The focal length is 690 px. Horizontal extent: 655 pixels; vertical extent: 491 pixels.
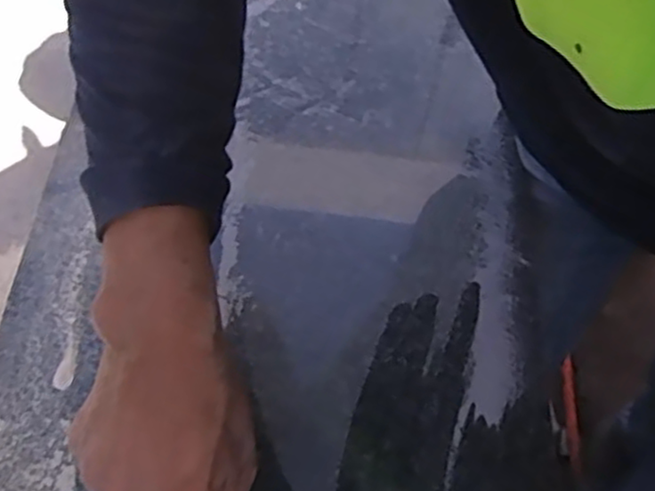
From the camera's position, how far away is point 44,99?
62.6 cm

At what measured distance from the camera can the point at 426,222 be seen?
533mm

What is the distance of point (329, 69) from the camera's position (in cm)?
62.9

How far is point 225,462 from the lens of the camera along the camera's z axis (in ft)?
1.084

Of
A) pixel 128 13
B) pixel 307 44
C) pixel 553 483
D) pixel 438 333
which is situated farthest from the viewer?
pixel 307 44

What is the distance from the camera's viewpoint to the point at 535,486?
421 millimetres

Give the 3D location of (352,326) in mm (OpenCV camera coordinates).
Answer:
(17, 56, 476)

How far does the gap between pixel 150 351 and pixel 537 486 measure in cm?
25.6

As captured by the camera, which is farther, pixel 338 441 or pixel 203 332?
pixel 338 441

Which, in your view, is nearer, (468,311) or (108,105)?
(108,105)

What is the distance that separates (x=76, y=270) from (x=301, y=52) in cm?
29.3

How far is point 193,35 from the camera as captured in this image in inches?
12.25

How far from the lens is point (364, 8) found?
677 millimetres

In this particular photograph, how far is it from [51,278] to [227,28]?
0.817 ft

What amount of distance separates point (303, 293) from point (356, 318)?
0.042 metres

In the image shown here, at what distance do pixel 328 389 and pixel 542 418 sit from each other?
14.0 centimetres

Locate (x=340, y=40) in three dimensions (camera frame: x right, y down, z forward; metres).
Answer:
(0.012, -0.188, 0.653)

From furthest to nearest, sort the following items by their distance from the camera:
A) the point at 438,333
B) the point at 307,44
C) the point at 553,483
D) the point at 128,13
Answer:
the point at 307,44
the point at 438,333
the point at 553,483
the point at 128,13

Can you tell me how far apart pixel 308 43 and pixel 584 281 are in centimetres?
32.8

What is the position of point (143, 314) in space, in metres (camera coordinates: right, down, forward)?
(-0.085, 0.032, 0.316)

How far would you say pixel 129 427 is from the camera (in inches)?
12.73

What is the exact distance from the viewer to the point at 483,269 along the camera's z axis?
511 mm
